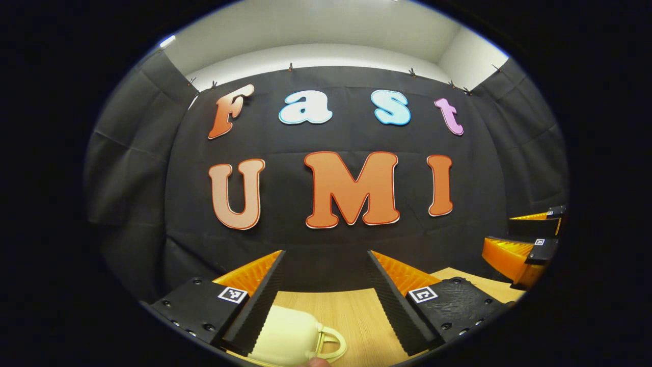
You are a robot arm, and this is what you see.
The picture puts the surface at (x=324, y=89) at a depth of 26.3 in.
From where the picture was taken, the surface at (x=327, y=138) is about 25.6 in away.
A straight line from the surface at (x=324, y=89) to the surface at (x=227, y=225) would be 33.8 in long.
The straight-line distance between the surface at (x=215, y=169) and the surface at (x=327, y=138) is 21.7 in.
